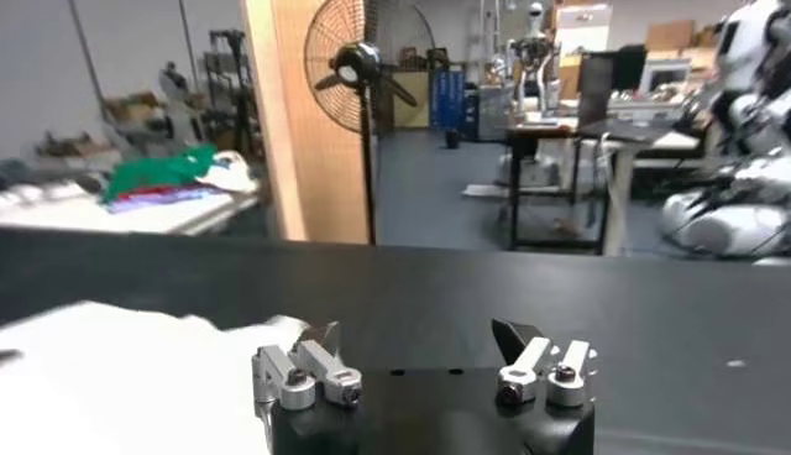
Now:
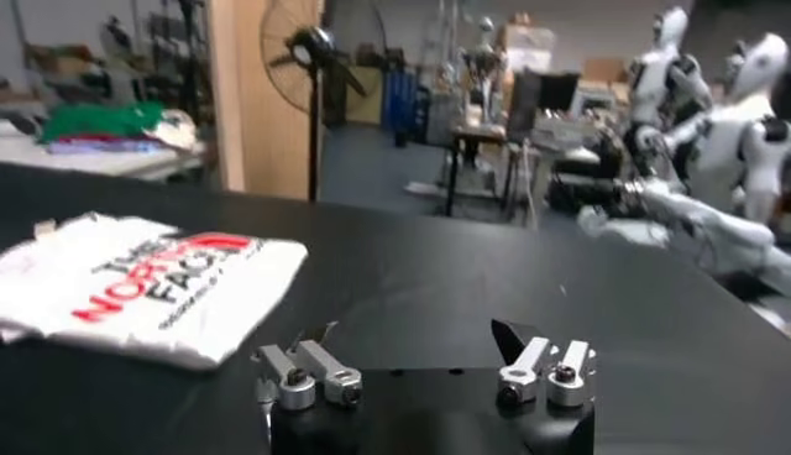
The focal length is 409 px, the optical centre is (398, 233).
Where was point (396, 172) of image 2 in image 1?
[451, 176]
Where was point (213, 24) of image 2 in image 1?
[254, 53]
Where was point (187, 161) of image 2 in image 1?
[241, 202]
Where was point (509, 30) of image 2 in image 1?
[558, 10]
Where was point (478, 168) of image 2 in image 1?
[540, 163]
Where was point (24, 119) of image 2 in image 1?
[90, 178]
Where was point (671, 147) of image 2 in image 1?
[778, 115]
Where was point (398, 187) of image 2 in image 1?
[456, 192]
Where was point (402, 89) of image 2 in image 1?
[449, 89]
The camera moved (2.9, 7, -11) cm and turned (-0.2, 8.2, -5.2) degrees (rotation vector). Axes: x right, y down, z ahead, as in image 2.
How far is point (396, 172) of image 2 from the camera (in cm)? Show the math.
Match in image 1: (451, 176)
Lens distortion: small
Without the rotation = (451, 176) rotated by (0.2, -8.2, 5.2) degrees = (397, 177)
Shift in y = 177 - 172 = 5 px, too small to triangulate
Depth by eye ~ 442.0 cm
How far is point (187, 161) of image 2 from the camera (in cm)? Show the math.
Match in image 1: (241, 202)
Lens distortion: small
Without the rotation = (241, 202) rotated by (0.2, -8.2, 5.2) degrees = (173, 181)
Shift in y = 181 - 161 = 20 px
Pixels from centre = 181 - 233 = -52 px
Depth = (focal length * move down - pixels from centre * move ahead) / shift = (409 * 7 - (-52) * (-11)) / 20 = (2863 - 572) / 20 = 2291 / 20 = 114.5 cm
